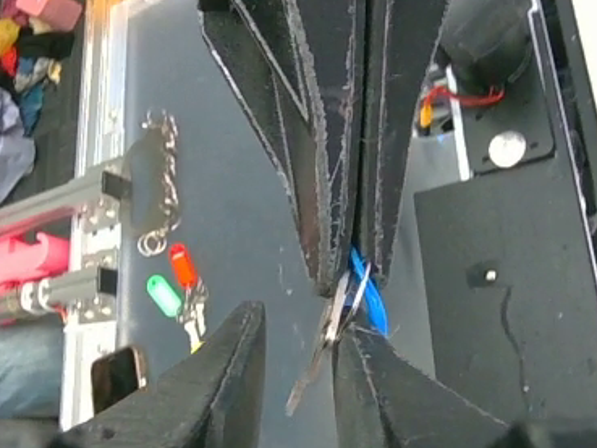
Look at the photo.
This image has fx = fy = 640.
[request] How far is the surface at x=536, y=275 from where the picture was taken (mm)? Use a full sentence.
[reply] The estimated depth of the surface at x=536, y=275 from the camera is 489 mm.
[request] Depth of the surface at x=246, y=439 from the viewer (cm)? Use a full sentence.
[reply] In camera coordinates, the surface at x=246, y=439 has a depth of 10.6 cm.
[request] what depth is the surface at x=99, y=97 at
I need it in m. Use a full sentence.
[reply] The surface at x=99, y=97 sits 0.853 m from the camera.
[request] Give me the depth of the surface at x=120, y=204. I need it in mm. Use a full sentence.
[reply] Along the camera's viewing axis, the surface at x=120, y=204 is 768 mm out.
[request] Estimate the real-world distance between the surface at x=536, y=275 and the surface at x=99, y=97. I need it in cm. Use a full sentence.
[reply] A straight line from the surface at x=536, y=275 to the surface at x=99, y=97 would be 61.4 cm long.
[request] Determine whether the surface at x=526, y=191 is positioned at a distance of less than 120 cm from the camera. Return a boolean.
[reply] True
